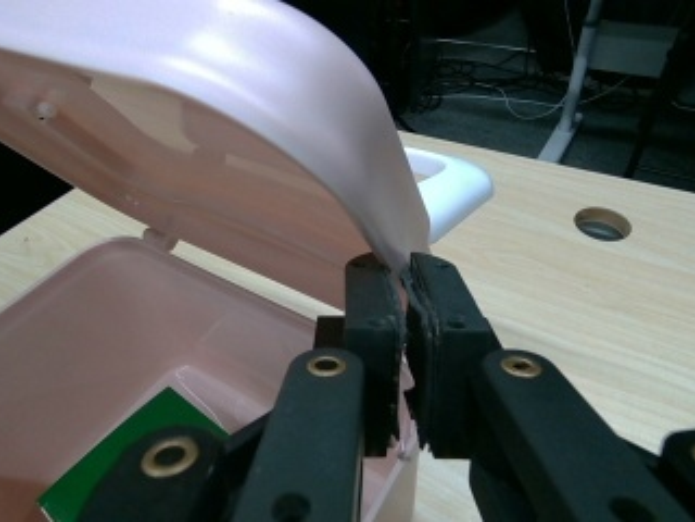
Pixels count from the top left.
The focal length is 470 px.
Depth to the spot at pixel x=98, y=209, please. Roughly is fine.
Looks like 52 centimeters.

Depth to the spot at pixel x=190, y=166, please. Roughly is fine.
Looks like 20 centimeters.

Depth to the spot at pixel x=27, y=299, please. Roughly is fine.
Looks like 25 centimeters.

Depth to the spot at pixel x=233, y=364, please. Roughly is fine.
Looks like 31 centimeters.

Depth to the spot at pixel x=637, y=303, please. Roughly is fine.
Looks like 37 centimeters.

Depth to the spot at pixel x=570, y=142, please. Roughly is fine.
Looks like 163 centimeters.

